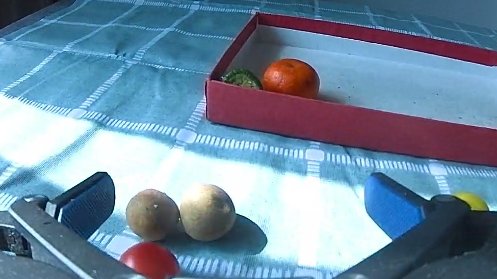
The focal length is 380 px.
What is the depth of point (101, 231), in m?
0.174
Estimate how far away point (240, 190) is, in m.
0.214
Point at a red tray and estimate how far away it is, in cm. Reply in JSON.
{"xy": [352, 124], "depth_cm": 24.8}
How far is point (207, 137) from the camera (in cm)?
26.3
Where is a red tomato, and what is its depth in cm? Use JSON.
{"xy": [150, 261], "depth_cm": 13.5}
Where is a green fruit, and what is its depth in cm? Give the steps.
Location: (243, 78)
Opposite edges: (223, 74), (260, 80)
Size in the image = √((260 − 223)² + (80 − 74)²) = 37 px
Real size ≈ 2.7 cm
Depth = focal length × real size ÷ size in the image = 380 × 2.7 ÷ 37 = 27.7 cm
